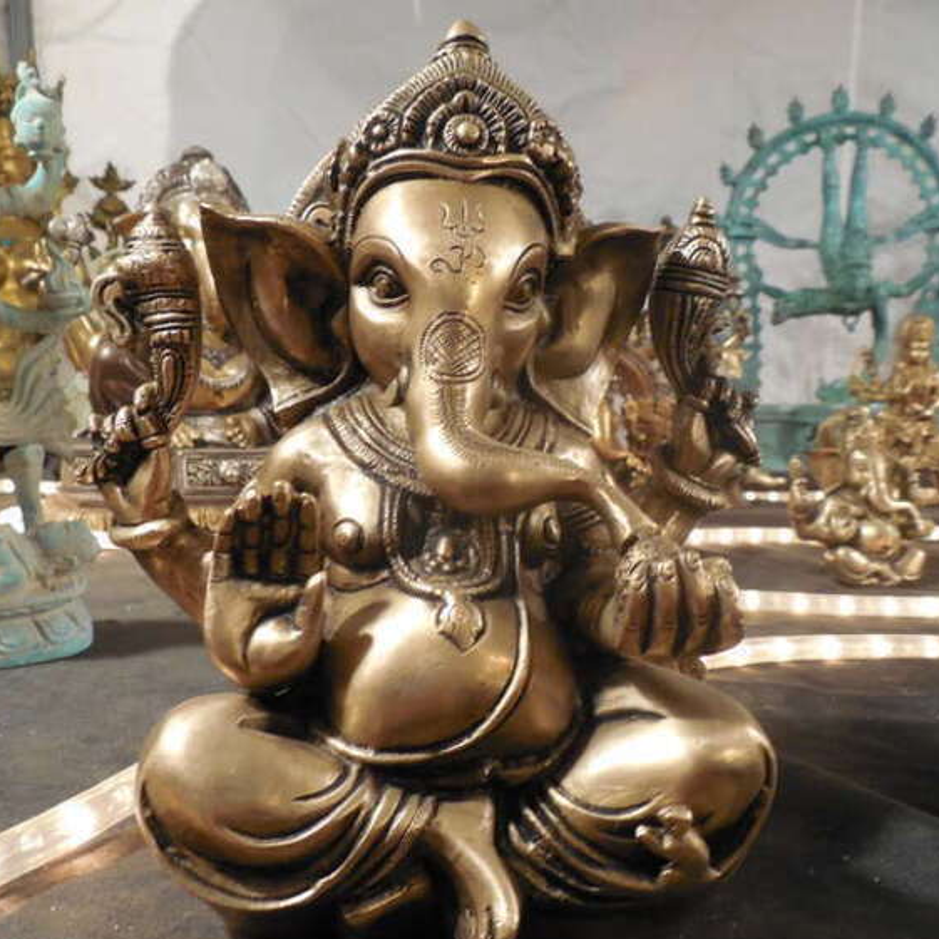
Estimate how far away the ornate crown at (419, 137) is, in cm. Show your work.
Edge pixels: (294, 199), (581, 199)
Real span ≈ 7.1 cm
Span in pixels = 581 - 294 = 287 px
Focal length ≈ 970 px
Distance = focal length · real span / span in pixels = 970 · 7.1 / 287 = 24.0 cm
